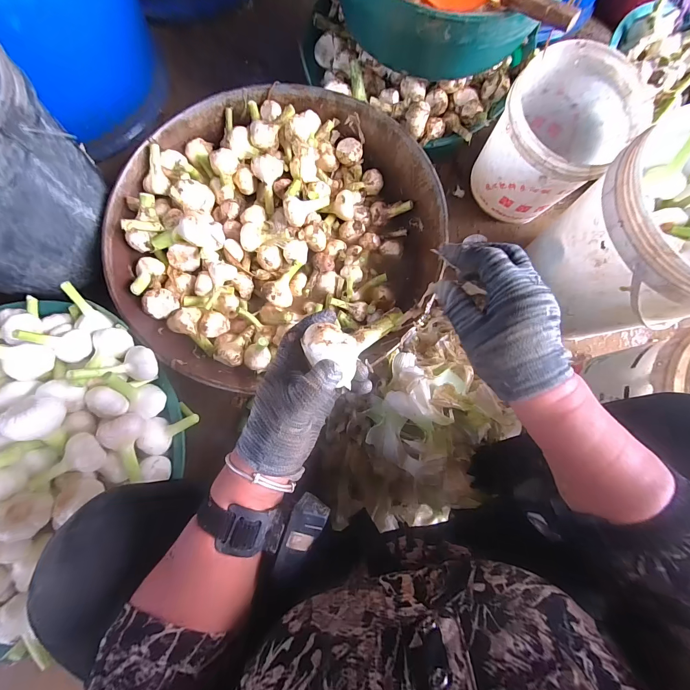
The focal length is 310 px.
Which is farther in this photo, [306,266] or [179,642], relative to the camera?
[306,266]

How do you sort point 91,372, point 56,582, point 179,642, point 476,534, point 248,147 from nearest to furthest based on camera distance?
1. point 179,642
2. point 56,582
3. point 91,372
4. point 476,534
5. point 248,147

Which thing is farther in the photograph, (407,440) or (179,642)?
(407,440)

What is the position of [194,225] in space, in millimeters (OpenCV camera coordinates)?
(-273, -218, 573)

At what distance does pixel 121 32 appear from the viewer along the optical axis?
721mm

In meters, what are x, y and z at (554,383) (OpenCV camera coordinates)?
(0.161, 0.030, 0.242)

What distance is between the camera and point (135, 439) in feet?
1.647

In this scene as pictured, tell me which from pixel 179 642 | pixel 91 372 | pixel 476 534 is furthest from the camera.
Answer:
pixel 476 534

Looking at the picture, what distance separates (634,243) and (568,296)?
16.9 centimetres

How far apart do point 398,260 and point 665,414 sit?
19.60 inches

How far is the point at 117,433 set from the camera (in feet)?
1.513

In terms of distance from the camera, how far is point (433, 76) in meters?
0.662

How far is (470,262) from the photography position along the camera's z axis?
26.5cm

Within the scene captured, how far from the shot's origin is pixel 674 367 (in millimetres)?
447

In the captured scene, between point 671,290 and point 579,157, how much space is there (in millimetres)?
489

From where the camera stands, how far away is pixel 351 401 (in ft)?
2.240

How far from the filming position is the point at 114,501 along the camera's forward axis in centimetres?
31.1

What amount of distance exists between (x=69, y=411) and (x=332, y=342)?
48.4cm

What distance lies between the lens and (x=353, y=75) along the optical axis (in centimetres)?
67.4

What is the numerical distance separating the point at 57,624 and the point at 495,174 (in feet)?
3.145

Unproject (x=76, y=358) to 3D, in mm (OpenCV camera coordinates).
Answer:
(-440, 22, 514)

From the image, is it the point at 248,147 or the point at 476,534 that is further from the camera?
the point at 248,147

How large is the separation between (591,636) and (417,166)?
702 mm
